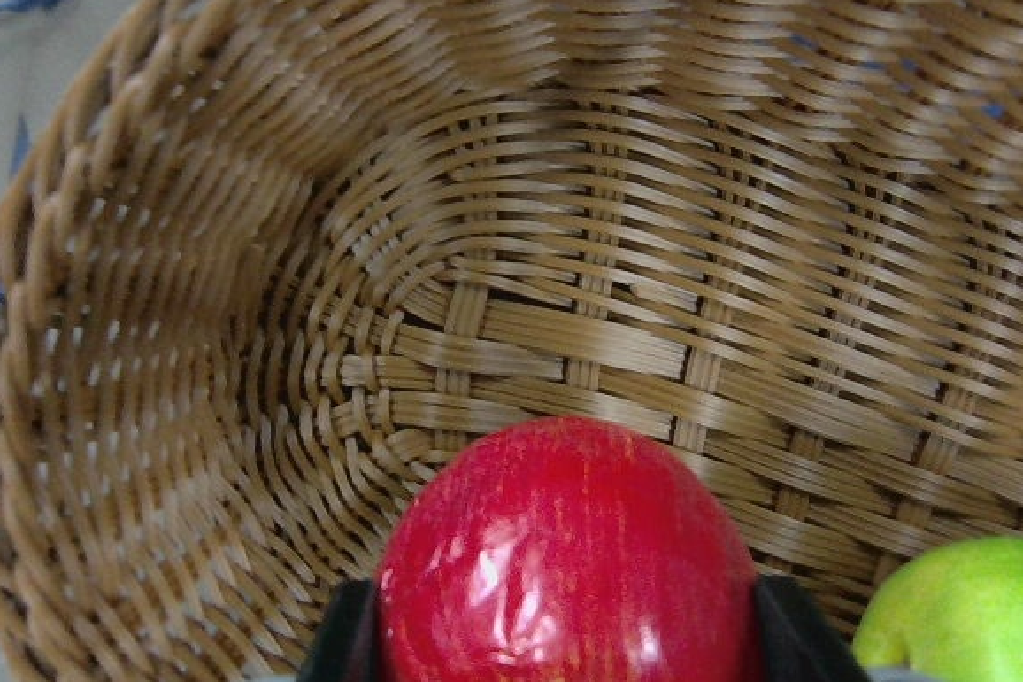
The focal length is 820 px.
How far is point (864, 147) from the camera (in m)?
0.207
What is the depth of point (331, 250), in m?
0.208
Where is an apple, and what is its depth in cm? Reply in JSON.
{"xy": [563, 576], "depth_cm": 13.2}
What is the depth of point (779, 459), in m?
0.217
